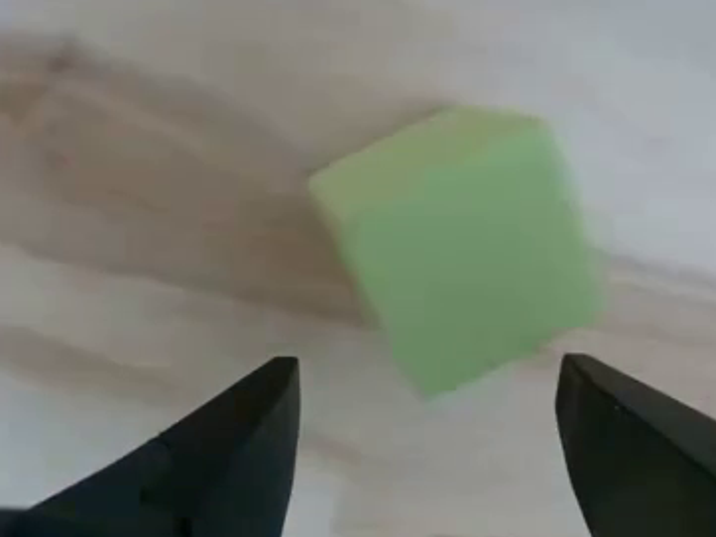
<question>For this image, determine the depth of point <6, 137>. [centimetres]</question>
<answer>9.2 centimetres</answer>
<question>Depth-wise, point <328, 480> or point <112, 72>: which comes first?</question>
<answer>Point <112, 72></answer>
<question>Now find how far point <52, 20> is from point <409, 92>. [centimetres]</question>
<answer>5.3 centimetres</answer>
